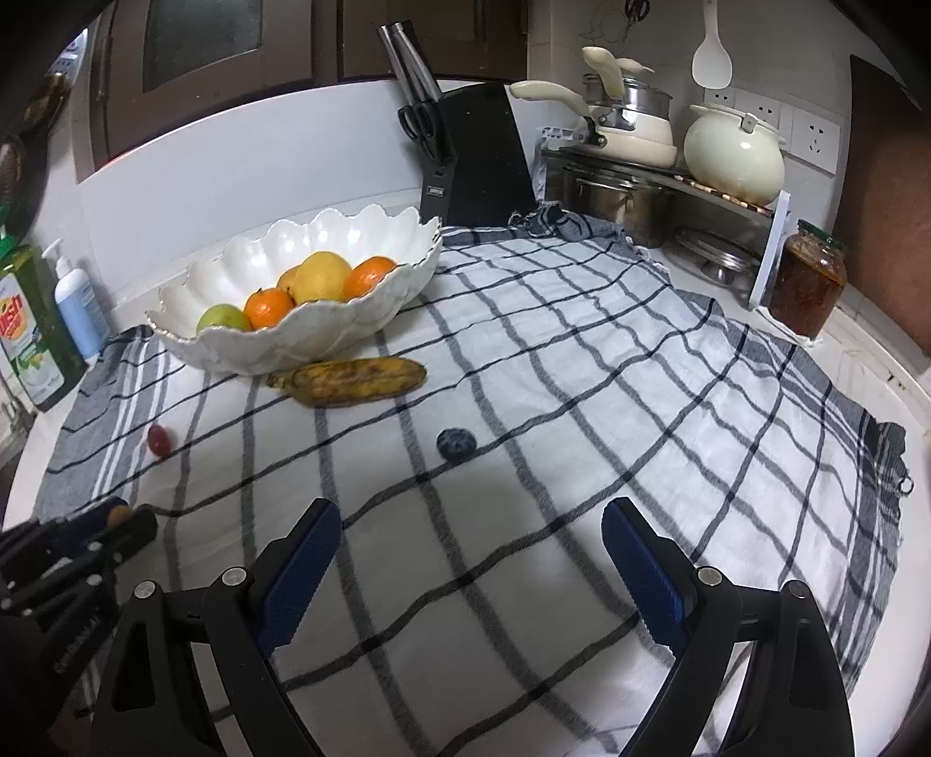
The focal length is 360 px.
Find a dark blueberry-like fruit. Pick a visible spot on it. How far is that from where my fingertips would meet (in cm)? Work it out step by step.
Where the fingertips would meet: at (473, 499), depth ≈ 12.9 cm
Dark blueberry-like fruit: at (457, 445), depth ≈ 18.9 cm
Forward = object depth - fingertip depth = 18.9 - 12.9 = 6.0 cm
Right of the fingertips ≈ -0.8 cm
Down from the fingertips ≈ -1.3 cm
Straight-line distance = √(forward² + right² + down²) = √(6.0² + (-0.8)² + (-1.3)²) = 6.2 cm
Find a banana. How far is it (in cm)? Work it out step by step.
Location: (337, 382)
Edges: (345, 360), (348, 404)
Size in the image = √((348 - 345)² + (404 - 360)²) = 44 px
Physical size ≈ 2.8 cm
Distance from the camera = focal length × physical size / size in the image = 360 × 2.8 / 44 = 22.9 cm
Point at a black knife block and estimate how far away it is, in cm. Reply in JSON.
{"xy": [483, 182], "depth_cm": 41.7}
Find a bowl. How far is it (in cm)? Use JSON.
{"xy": [312, 332], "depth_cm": 20.0}
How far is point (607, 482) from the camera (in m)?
0.182
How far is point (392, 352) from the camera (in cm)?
26.9
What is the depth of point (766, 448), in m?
0.192
